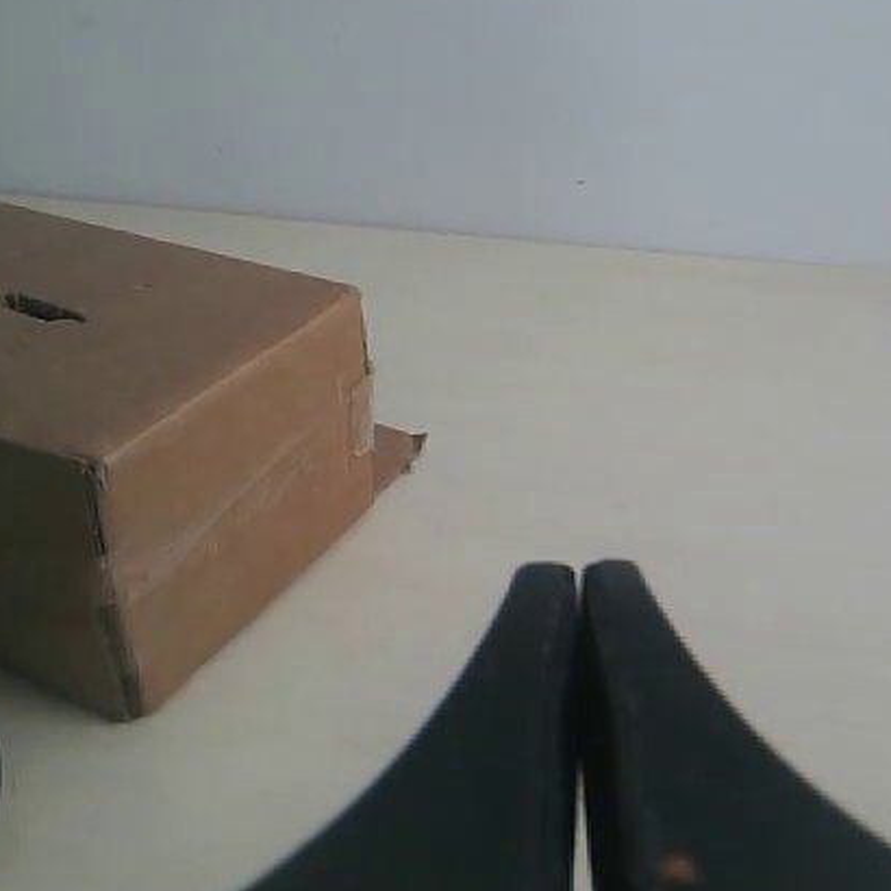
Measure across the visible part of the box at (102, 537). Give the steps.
Physical size ≈ 17.4 cm
Edges: (64, 697), (172, 244)
Size in the image = √((172 − 64)² + (697 − 244)²) = 466 px
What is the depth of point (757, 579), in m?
0.429
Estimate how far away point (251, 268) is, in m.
0.424
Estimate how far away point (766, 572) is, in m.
0.431
